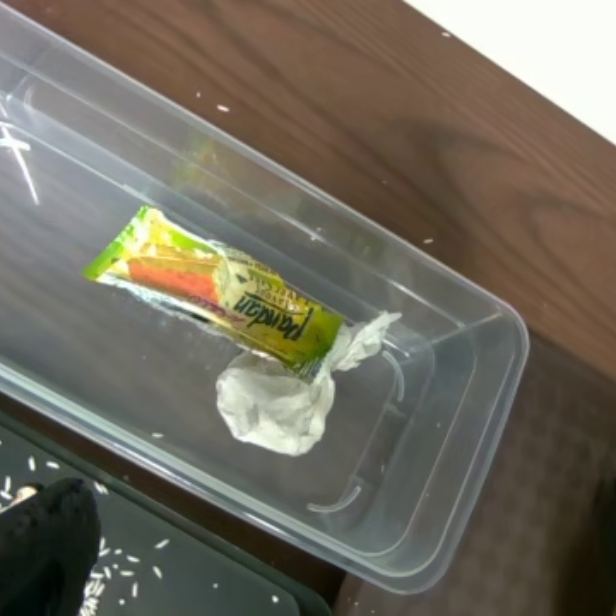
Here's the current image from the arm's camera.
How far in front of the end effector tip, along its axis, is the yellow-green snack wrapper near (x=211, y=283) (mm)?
204 mm
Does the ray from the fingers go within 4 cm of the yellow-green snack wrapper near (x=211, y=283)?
No
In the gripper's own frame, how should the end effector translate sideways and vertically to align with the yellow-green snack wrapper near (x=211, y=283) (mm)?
70 mm left / 47 mm down
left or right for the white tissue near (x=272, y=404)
Left
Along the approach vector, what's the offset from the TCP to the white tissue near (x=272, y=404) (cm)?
16.3 cm
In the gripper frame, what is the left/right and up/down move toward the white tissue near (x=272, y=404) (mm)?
35 mm left / 97 mm down
